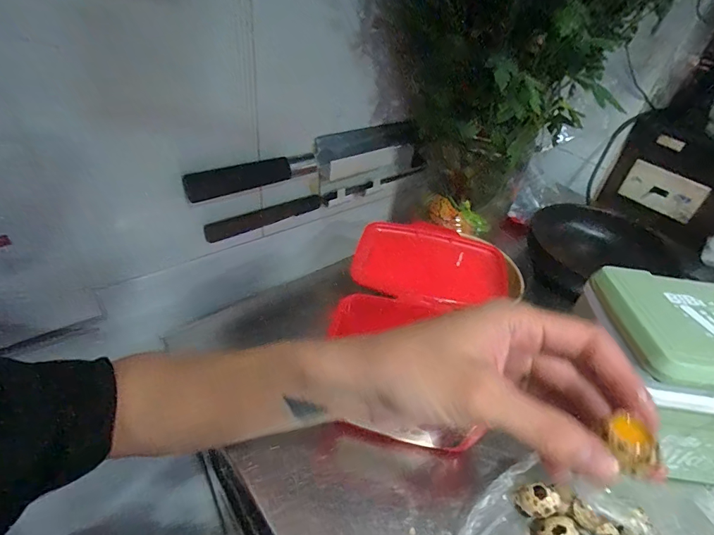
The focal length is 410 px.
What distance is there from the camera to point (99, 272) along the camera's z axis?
0.393m

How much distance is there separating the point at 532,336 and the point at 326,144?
1.054 ft

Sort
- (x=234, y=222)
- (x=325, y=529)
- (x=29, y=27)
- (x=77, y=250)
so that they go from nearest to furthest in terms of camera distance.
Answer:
(x=29, y=27)
(x=325, y=529)
(x=77, y=250)
(x=234, y=222)

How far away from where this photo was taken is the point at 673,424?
0.311 m

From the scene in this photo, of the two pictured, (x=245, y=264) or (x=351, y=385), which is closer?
(x=351, y=385)

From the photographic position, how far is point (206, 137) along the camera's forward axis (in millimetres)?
397

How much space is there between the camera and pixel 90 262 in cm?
38.2

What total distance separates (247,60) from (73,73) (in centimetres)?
12.1

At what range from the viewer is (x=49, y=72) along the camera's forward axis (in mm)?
282

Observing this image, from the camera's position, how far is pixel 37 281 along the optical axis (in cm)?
35.9

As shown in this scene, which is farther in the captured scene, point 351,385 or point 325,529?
point 325,529

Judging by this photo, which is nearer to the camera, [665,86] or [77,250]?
[77,250]

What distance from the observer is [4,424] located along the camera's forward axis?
301 millimetres

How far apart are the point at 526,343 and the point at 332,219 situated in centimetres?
36.3

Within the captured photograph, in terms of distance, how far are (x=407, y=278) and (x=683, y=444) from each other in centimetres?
28.4

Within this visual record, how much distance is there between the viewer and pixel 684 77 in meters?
0.676

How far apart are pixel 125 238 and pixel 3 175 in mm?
107

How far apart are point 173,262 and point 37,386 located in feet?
0.541

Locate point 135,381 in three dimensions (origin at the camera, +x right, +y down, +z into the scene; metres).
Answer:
(-0.177, 0.091, 0.326)

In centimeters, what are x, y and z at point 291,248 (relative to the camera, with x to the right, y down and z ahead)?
(-8.3, -2.5, 51.7)

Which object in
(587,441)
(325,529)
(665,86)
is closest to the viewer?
(587,441)

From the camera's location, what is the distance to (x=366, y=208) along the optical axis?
1.859 ft

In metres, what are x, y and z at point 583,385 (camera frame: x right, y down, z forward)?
(0.121, 0.063, 0.217)
